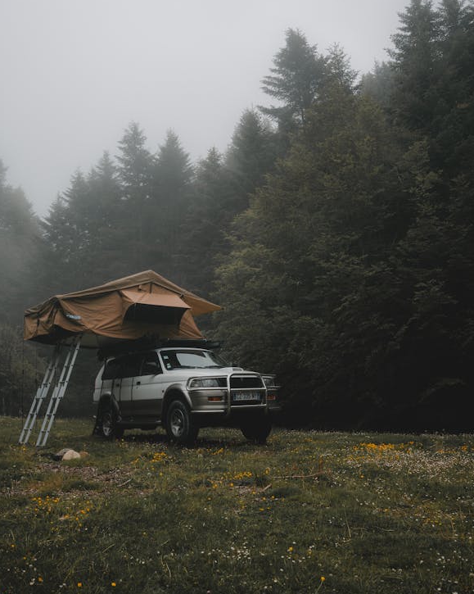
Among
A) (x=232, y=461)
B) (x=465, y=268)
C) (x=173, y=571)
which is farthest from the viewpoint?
(x=465, y=268)

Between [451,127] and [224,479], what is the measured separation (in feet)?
54.8

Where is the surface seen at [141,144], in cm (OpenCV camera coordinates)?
(-876, -1388, 4182)

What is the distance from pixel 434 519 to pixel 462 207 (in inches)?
474

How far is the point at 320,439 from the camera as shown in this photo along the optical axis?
11.3 meters

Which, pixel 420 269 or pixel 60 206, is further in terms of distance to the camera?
pixel 60 206

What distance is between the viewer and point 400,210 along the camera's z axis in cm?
1680

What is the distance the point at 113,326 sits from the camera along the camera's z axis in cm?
1108

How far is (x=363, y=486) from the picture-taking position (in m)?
6.20

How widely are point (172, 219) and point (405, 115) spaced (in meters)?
22.0

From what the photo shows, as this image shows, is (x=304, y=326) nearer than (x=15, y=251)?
Yes

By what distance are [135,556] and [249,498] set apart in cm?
212

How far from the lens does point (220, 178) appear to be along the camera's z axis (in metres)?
33.8

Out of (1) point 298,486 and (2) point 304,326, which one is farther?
(2) point 304,326

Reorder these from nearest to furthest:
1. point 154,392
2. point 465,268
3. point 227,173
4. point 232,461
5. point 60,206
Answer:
point 232,461, point 154,392, point 465,268, point 227,173, point 60,206

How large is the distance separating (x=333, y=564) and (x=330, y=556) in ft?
0.56

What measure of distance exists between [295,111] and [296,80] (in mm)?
2081

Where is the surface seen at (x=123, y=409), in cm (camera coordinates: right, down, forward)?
(-298, 292, 1190)

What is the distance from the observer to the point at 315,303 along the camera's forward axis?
18312 mm

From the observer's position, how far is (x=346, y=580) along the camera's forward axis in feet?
11.4

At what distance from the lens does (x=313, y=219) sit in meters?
18.7

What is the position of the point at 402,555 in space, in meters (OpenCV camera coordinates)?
(1.38, 2.15, 3.92)

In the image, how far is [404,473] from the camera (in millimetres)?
6825
